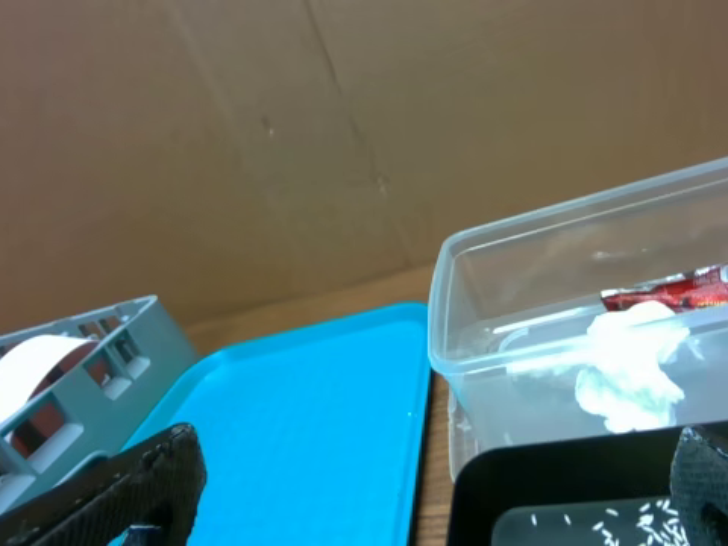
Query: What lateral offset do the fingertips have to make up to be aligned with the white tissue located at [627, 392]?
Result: 104 millimetres right
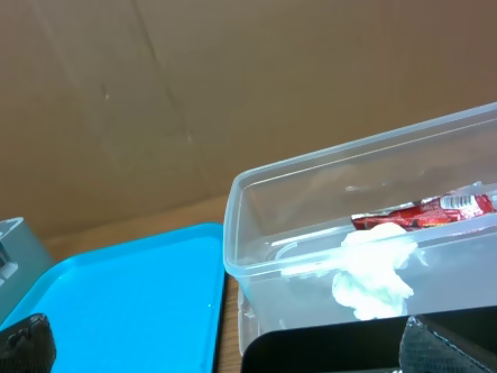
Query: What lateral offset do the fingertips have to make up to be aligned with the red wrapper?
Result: 207 millimetres right
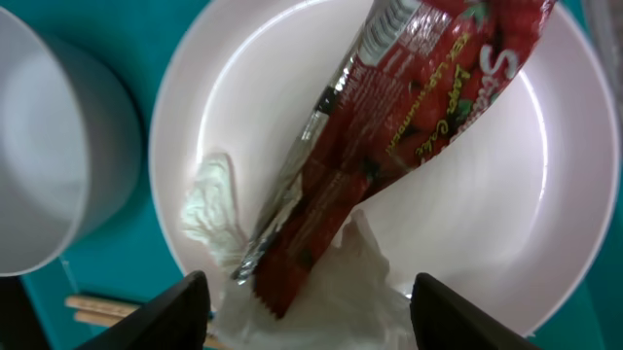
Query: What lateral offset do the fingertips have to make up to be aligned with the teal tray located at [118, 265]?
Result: 112 millimetres left
